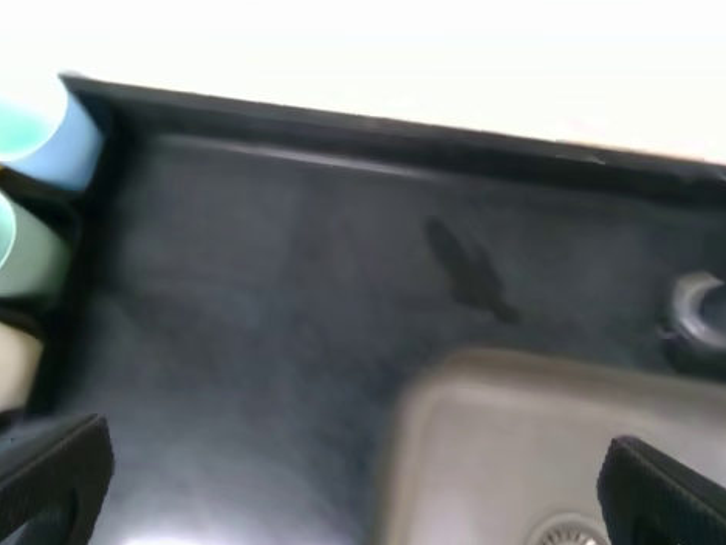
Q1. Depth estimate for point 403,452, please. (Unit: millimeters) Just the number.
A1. 369

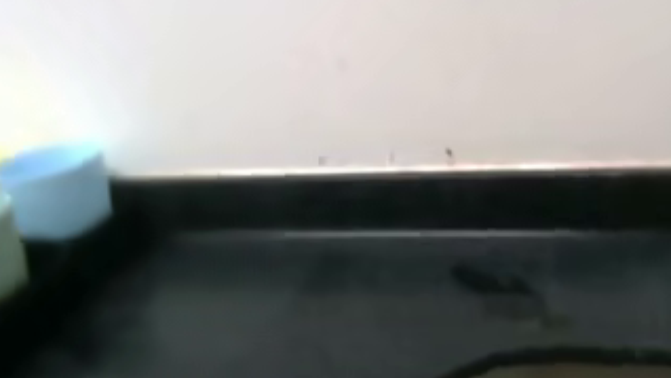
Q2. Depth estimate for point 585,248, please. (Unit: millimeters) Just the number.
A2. 470

